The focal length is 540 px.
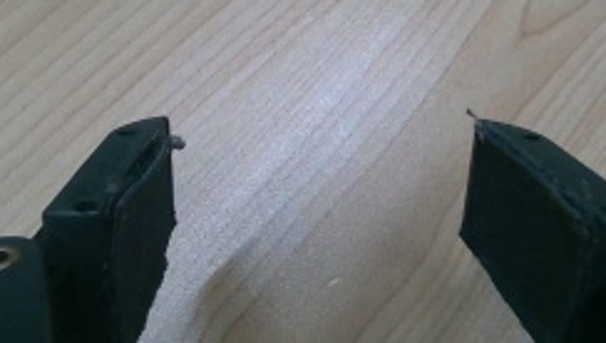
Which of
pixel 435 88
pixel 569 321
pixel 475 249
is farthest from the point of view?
pixel 435 88

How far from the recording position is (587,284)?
72 mm

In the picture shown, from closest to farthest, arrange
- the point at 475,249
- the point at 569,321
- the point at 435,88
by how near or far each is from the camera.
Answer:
1. the point at 569,321
2. the point at 475,249
3. the point at 435,88

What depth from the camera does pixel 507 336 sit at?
112 millimetres

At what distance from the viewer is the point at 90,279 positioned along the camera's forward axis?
69 mm

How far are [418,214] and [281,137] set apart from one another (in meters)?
0.038

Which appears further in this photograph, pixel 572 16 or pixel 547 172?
pixel 572 16

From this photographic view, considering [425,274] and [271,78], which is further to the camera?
[271,78]

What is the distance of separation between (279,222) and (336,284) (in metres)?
0.019

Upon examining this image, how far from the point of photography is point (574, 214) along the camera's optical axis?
0.235 ft

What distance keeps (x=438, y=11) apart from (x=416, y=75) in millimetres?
24

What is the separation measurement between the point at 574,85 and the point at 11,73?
0.154 m

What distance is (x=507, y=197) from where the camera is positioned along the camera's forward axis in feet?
0.283

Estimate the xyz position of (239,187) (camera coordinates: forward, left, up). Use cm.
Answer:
(13.0, 1.5, -0.4)

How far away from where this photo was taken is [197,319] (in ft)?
0.381

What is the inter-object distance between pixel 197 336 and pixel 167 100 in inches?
2.45

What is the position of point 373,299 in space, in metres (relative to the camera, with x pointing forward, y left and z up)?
(0.116, -0.015, -0.026)

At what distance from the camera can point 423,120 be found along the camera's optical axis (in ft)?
0.444

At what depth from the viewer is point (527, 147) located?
86 millimetres

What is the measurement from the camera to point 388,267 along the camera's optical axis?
0.391ft

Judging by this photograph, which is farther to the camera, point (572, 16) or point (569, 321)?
point (572, 16)

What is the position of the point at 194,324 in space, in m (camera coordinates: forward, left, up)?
(0.116, 0.023, -0.032)

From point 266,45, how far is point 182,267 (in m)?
0.065
